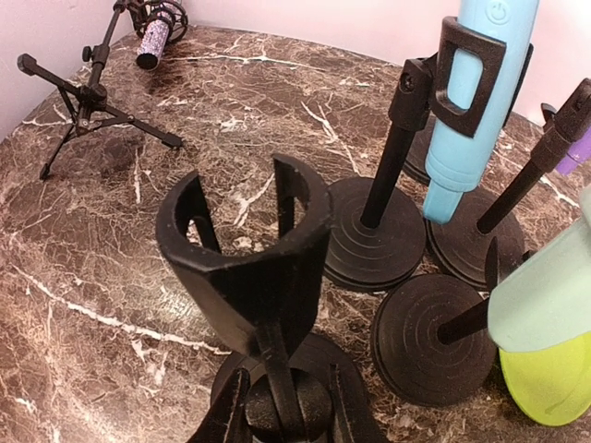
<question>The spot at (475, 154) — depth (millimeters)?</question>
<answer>About 129 millimeters</answer>
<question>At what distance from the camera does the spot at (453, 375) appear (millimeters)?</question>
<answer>About 197 millimeters</answer>
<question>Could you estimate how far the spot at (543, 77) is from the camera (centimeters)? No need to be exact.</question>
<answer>About 34 centimeters</answer>
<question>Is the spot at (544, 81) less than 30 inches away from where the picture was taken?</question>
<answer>Yes</answer>
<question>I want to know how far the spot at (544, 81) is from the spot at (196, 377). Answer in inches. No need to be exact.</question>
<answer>About 23 inches</answer>
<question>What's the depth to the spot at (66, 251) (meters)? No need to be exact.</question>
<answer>About 0.27 meters</answer>
